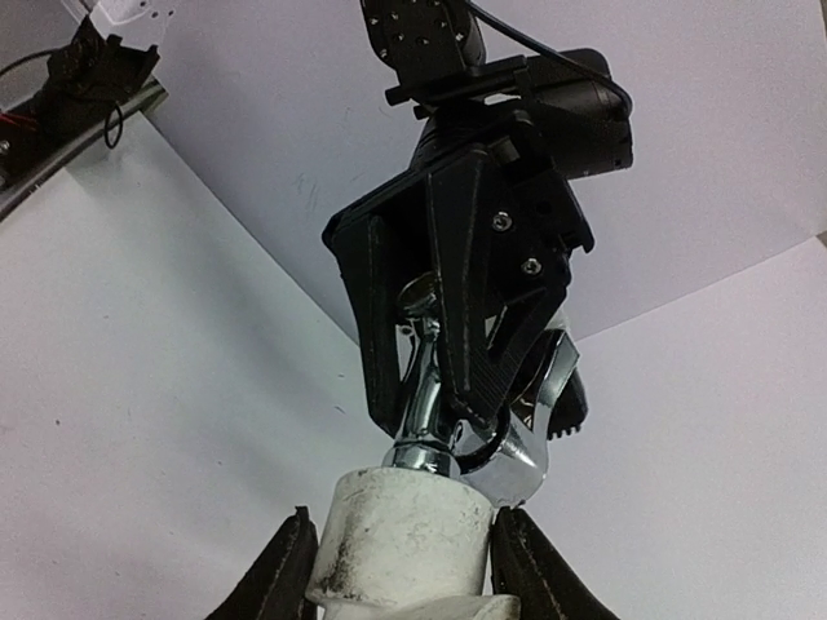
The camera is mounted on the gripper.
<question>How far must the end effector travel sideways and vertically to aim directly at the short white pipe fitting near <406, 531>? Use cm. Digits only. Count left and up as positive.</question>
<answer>0.2, 1.7</answer>
